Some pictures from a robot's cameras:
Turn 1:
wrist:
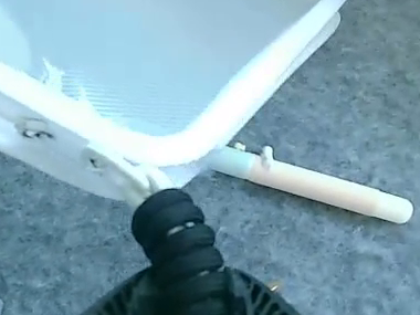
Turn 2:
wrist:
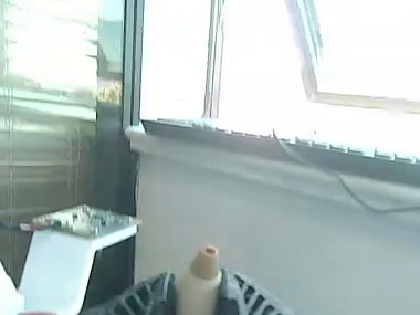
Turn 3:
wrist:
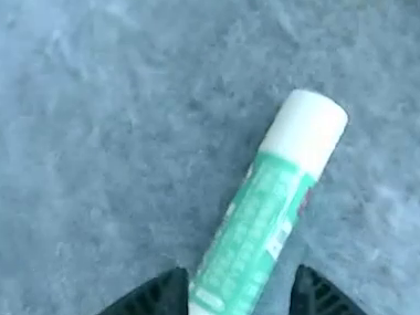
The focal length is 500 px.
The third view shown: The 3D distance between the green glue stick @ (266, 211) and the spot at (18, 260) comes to 0.084 m.
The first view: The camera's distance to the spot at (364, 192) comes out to 0.212 m.
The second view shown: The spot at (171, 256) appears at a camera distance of 0.721 m.
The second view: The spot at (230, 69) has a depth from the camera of 0.838 m.
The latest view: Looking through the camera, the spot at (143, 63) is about 0.172 m away.
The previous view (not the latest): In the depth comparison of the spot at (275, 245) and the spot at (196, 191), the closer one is the spot at (275, 245).
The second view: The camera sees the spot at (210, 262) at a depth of 0.124 m.
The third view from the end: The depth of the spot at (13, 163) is 0.220 m.
